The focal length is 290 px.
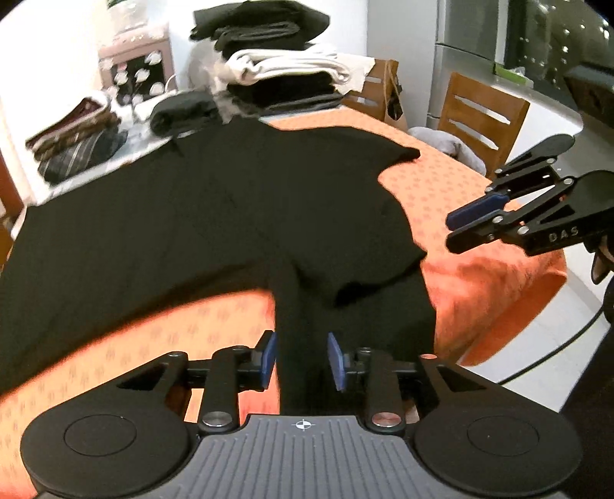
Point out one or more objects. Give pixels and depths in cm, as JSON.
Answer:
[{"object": "orange patterned tablecloth", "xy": [453, 192], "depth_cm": 35.9}, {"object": "black cloth garment", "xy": [214, 214], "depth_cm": 31.5}]

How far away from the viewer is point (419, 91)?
3.694 feet

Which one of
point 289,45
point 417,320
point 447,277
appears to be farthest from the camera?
point 289,45

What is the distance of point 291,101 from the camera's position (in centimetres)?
61.2

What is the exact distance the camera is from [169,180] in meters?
0.39

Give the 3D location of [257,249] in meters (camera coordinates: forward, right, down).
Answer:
(0.265, -0.042, -0.018)

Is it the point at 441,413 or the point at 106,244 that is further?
the point at 106,244

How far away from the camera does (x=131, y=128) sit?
68.8 cm

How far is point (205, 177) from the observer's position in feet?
1.25

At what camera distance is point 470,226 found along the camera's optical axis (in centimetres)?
18.3

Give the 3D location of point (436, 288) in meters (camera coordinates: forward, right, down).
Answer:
(0.234, 0.117, 0.017)

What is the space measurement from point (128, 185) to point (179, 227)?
0.608ft

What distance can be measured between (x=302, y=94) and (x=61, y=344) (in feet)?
2.26

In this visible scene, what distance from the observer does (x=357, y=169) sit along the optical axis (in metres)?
0.39

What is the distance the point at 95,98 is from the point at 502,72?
1890 millimetres

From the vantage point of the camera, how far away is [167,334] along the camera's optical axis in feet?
0.68

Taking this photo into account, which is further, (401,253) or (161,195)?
(161,195)
